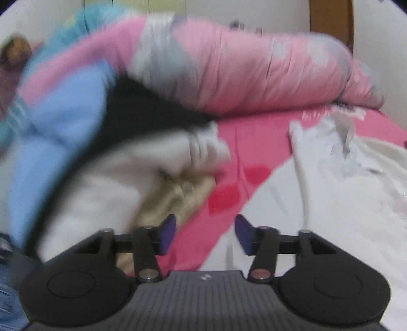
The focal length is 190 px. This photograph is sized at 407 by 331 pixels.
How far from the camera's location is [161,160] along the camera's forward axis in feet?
0.646

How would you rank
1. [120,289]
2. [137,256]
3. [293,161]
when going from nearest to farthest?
1. [120,289]
2. [137,256]
3. [293,161]

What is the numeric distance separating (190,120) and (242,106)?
0.762ft

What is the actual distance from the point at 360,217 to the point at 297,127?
0.218 meters

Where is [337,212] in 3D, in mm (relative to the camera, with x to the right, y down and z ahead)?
(170, 49, 196)

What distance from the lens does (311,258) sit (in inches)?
2.49

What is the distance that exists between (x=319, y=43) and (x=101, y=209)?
699mm

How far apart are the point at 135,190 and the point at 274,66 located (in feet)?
1.348

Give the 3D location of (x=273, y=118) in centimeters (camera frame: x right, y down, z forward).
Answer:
(16.3, -13.2, 41.6)

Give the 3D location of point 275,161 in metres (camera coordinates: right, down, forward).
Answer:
(0.116, -0.020, 0.299)

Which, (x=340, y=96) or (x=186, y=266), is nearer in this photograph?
(x=186, y=266)

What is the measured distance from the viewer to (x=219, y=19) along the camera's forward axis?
1.651m

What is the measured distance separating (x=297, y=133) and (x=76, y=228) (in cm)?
36.7

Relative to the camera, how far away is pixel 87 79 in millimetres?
199

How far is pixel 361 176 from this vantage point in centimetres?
24.4

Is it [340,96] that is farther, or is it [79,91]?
[340,96]

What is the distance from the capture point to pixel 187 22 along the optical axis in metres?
0.336

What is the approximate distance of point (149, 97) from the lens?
9.65 inches

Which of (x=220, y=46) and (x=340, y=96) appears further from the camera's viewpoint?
(x=340, y=96)

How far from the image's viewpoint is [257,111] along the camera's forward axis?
1.446ft

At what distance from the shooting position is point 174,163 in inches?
8.38

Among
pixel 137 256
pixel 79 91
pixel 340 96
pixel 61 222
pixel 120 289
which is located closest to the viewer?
pixel 120 289

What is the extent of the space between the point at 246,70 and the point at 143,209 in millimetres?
341
